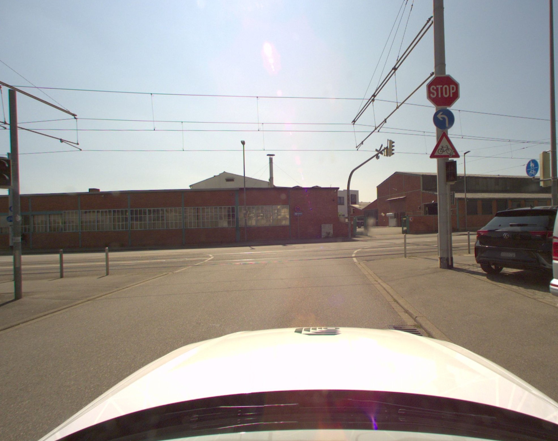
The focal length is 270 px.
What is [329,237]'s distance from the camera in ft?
86.4

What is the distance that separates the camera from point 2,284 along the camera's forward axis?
7.27 metres

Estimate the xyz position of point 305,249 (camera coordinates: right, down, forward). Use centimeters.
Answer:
(153, 155, 1496)

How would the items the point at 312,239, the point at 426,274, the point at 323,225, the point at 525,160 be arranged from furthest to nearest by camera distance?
the point at 323,225 > the point at 312,239 > the point at 525,160 > the point at 426,274

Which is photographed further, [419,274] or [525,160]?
[525,160]

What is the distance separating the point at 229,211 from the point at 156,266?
16904mm

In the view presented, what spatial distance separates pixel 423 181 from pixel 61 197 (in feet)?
136

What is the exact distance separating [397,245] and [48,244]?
32195 mm

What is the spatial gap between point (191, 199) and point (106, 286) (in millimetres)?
21034

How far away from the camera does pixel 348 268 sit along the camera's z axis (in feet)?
27.6

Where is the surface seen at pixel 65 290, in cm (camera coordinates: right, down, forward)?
(-468, 154, 676)

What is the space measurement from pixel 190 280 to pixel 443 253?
9.44 meters

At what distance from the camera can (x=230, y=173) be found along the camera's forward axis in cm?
4382

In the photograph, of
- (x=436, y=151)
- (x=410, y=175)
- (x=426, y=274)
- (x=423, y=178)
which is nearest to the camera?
(x=426, y=274)

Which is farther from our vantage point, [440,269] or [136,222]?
[136,222]

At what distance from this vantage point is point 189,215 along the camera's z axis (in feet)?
91.4

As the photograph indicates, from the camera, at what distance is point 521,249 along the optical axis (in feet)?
15.7

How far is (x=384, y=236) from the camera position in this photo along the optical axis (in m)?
26.2

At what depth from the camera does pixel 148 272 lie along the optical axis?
9072 mm

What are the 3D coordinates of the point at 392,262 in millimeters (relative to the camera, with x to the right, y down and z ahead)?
(3820, 1378, 8788)

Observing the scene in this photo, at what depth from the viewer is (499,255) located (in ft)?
17.0

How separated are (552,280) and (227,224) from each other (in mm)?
25673

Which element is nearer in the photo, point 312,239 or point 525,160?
point 525,160
